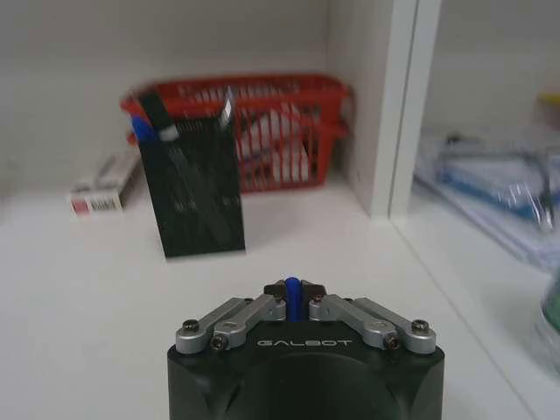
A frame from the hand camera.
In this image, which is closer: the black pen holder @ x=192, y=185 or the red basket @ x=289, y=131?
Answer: black pen holder
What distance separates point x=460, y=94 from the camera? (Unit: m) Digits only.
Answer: 0.538
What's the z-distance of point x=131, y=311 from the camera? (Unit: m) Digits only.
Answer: 0.251
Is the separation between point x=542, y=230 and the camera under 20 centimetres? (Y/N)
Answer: N
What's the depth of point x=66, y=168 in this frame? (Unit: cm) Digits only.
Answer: 51.5
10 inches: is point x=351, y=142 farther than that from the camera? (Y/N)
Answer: Y
